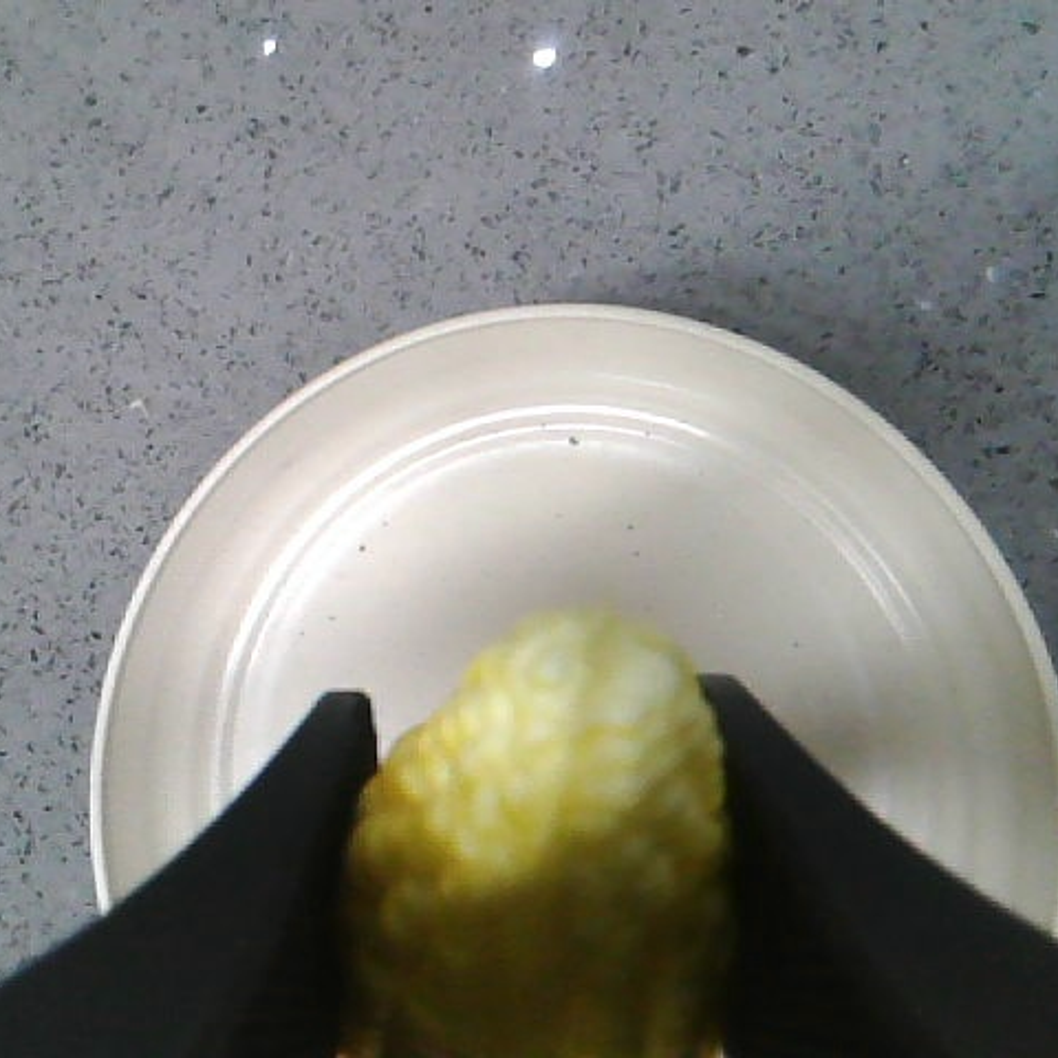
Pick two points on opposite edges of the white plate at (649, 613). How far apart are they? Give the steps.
Actual size ≈ 17.9 cm
Opposite edges: (132, 599), (1035, 624)
Apparent size = √((1035 - 132)² + (624 - 599)²) = 903 px
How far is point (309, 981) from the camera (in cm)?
8.7
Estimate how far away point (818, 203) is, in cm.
24.3
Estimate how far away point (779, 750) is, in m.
0.097
